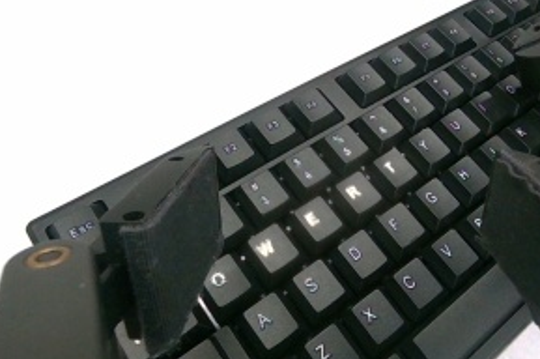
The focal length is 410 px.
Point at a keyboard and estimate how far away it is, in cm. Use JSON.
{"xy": [359, 311], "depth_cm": 13.2}
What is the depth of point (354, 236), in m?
0.142
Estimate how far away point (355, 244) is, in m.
0.141
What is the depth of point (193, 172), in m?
0.092
